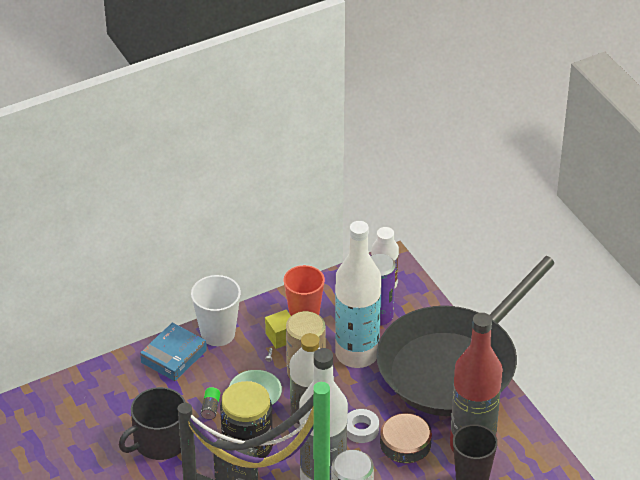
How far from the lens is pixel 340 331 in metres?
3.443

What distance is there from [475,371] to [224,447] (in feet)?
1.365

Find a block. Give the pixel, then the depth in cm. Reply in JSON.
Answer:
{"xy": [277, 328], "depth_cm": 349.7}

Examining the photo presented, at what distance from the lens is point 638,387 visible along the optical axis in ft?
15.188

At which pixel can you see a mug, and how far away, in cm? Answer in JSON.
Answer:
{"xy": [155, 424], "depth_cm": 339.0}

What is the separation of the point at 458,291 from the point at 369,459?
1700 millimetres

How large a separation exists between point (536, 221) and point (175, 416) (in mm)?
1843

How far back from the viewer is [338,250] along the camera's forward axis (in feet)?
13.200

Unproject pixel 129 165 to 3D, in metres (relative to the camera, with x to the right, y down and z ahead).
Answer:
(-0.339, -0.132, 3.591)

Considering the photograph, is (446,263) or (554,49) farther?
(554,49)

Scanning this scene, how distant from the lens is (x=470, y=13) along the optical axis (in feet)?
18.443

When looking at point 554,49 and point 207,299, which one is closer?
point 207,299

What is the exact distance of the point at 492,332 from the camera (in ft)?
11.498

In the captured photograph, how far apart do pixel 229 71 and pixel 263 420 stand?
663 mm

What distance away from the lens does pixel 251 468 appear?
10.642 ft

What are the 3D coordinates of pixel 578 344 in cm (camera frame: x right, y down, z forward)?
(60.5, 24.5, 472.5)

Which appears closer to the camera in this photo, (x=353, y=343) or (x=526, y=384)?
(x=353, y=343)

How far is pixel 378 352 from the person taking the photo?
3.451 m

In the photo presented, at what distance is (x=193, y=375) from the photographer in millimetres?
3475
